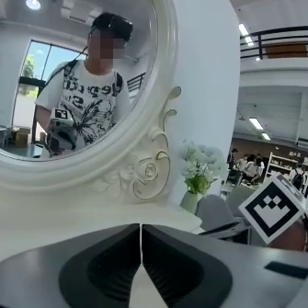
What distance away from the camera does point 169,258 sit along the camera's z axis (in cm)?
7.1

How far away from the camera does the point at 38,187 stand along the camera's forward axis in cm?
18.8

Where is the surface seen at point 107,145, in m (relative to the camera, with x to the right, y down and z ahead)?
(-0.089, -0.016, 0.254)

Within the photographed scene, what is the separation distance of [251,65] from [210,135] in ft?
8.790

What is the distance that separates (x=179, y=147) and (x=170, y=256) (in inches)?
14.53

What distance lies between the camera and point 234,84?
27.72 inches

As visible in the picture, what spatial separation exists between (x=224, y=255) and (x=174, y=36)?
0.431 metres

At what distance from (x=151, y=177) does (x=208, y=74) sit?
0.455 m

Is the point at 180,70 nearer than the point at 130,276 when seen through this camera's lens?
No

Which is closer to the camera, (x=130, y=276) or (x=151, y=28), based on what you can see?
(x=130, y=276)

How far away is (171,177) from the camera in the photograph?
0.413m

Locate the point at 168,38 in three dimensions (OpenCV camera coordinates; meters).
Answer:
(0.042, -0.288, 0.293)

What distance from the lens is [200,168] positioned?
1.194 feet

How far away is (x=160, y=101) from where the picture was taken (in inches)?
12.39

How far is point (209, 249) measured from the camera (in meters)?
0.066

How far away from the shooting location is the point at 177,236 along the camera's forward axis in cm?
8.3

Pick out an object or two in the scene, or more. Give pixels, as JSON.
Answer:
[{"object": "oval mirror", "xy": [54, 51]}]

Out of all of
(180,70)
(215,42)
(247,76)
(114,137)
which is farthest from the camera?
(247,76)
